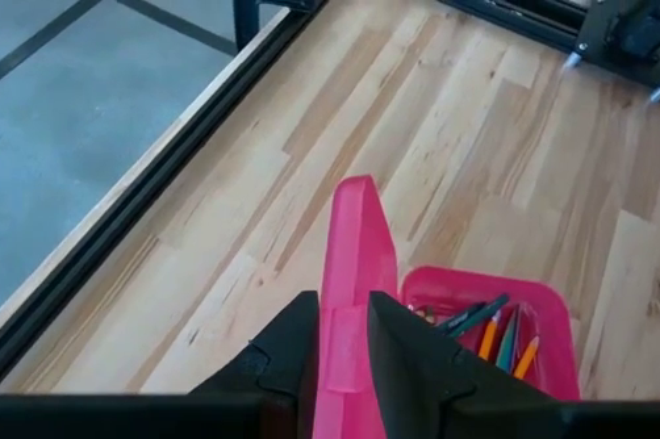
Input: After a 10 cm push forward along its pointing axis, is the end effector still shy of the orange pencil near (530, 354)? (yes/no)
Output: yes
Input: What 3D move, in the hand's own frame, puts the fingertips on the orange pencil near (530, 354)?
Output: In the gripper's own frame, the offset from the fingertips to the orange pencil near (530, 354) is 7.0 in to the right, 6.3 in down and 8.4 in forward.
